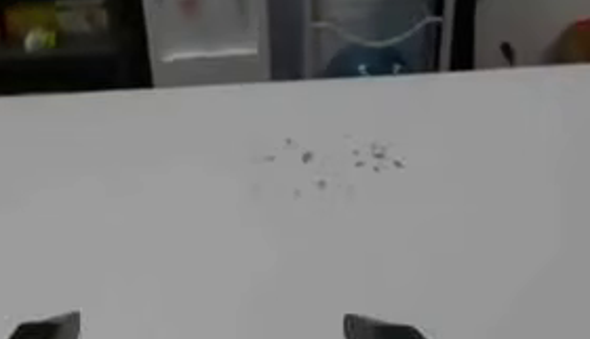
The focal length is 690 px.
The distance from the camera to the spot at (95, 9) is 1885 mm.
For the spot at (220, 146) versus the spot at (517, 251), the deeper object is the spot at (220, 146).
The range from the camera to the spot at (454, 198) is 506 mm.
Checking the spot at (348, 70) against the spot at (319, 247), the one with less depth is the spot at (319, 247).
